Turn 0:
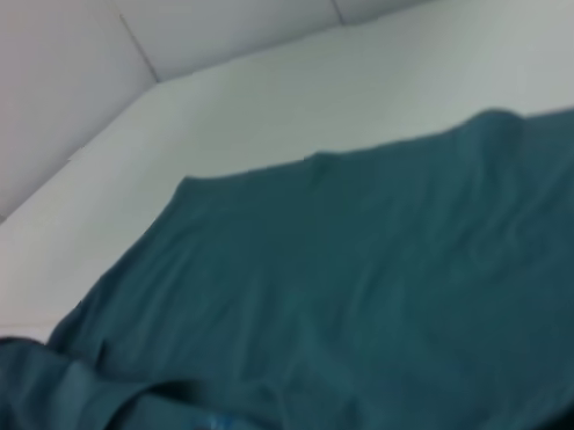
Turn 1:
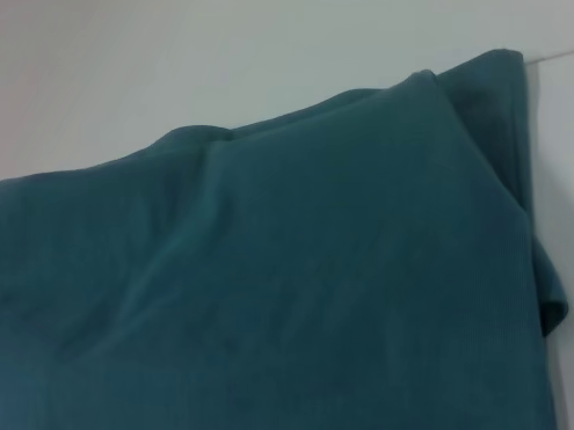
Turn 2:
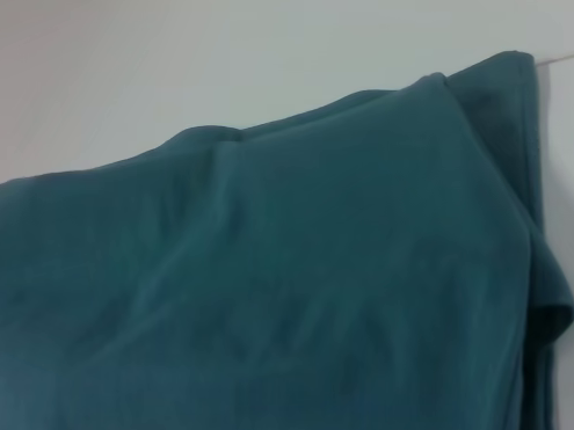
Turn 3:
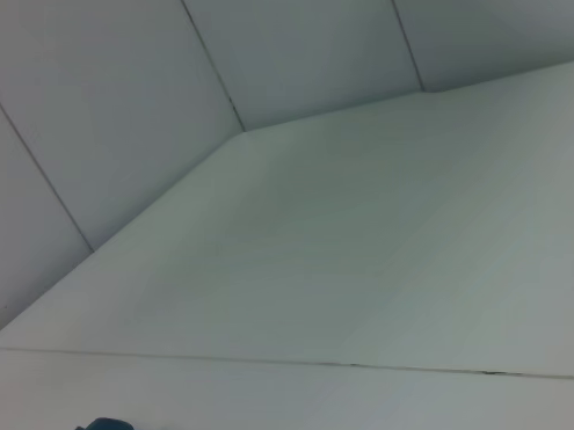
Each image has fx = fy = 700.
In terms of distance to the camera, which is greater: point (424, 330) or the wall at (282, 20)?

the wall at (282, 20)

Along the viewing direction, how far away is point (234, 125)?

around 131 cm

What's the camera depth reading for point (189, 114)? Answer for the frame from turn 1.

around 43 cm

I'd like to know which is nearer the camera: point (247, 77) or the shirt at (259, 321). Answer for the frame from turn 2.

the shirt at (259, 321)

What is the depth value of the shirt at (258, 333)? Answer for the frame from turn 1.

around 29 cm

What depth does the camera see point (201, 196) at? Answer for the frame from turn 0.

around 73 cm

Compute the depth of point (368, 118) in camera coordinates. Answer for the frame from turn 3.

around 107 cm

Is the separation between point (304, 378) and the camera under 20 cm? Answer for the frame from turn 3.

no

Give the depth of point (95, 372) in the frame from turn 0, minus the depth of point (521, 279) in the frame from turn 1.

28 cm

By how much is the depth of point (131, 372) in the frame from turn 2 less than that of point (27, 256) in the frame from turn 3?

72 cm

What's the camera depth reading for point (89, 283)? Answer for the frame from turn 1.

around 35 cm

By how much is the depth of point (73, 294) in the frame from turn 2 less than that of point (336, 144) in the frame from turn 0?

33 cm

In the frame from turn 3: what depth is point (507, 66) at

around 96 cm

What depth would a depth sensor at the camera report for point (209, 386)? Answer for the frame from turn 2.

around 28 cm

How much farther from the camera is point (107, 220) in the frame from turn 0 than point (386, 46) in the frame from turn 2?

42 cm

